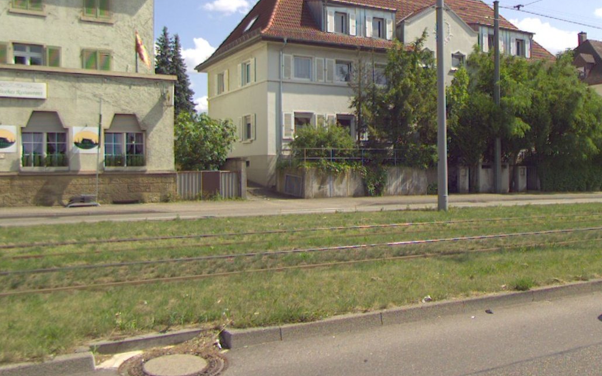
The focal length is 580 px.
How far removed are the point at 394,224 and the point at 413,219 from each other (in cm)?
100

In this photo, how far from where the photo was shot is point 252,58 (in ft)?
107

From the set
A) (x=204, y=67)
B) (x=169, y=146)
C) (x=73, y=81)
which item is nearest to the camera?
(x=73, y=81)

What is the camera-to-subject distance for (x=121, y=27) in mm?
27975

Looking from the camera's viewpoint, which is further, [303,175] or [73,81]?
[303,175]

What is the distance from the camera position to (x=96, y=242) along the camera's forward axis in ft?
33.8

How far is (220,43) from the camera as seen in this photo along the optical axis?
3787cm

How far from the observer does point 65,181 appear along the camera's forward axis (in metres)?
23.0

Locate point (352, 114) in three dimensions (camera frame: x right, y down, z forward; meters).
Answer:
(3.08, -4.19, 33.94)

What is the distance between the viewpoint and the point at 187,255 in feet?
28.5

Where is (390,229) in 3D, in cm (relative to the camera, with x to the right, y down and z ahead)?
(183, 82, 1165)

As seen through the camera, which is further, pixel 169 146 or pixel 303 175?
pixel 303 175

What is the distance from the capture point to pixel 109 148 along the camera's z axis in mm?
23777

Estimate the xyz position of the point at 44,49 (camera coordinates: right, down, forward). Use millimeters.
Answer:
(-11481, -6004, 26543)

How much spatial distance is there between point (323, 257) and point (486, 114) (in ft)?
84.2

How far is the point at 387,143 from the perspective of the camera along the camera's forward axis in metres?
29.9

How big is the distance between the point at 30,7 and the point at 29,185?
8.67 metres

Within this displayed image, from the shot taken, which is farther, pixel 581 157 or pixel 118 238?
pixel 581 157

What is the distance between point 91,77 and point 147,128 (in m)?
2.87

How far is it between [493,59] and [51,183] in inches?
935

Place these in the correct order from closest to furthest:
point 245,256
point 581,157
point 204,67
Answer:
point 245,256, point 581,157, point 204,67

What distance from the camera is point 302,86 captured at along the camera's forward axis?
1274 inches

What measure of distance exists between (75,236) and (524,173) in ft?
102
